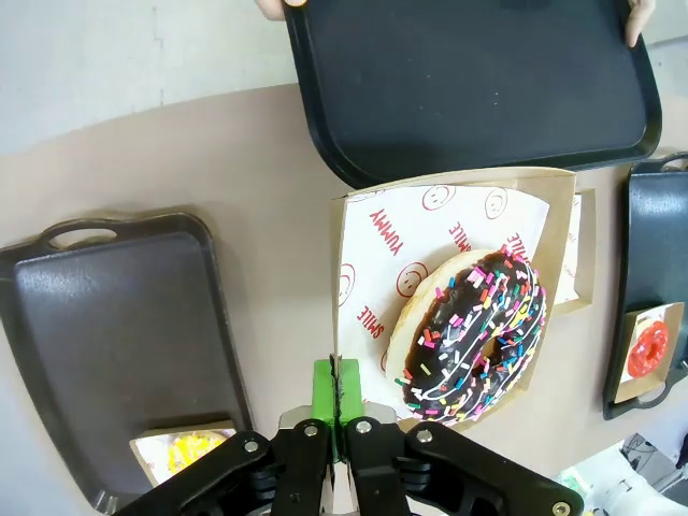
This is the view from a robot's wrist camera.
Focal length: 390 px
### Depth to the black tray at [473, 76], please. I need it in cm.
24.5 centimeters.

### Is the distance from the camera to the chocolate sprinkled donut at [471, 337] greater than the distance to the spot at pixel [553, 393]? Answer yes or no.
No.

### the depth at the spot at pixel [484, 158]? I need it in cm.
25.9 centimeters.

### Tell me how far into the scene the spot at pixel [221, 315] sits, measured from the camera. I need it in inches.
14.8 inches.

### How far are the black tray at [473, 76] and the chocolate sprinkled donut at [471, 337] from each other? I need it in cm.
19.0 centimeters.

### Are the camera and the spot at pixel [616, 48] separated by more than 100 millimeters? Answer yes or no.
Yes.

